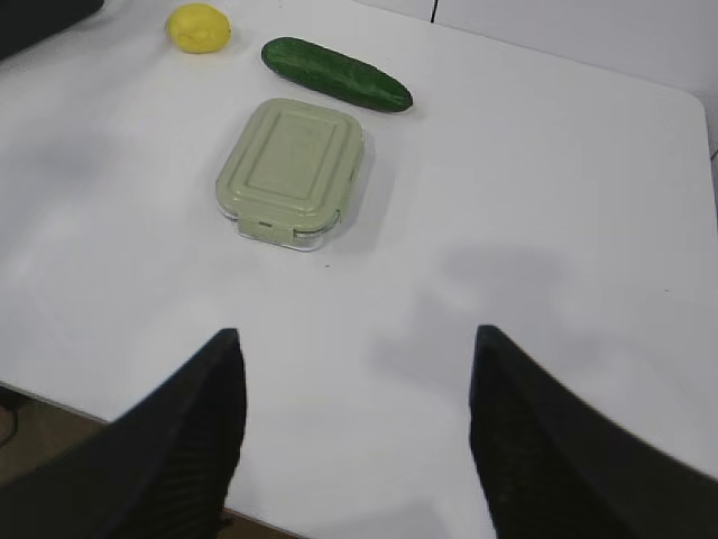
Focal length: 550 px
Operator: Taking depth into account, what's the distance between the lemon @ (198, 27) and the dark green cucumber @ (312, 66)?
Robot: 13.4 centimeters.
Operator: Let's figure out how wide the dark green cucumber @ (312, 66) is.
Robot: 4.3 centimeters.
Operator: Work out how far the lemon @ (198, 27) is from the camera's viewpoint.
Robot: 60.2 centimeters.
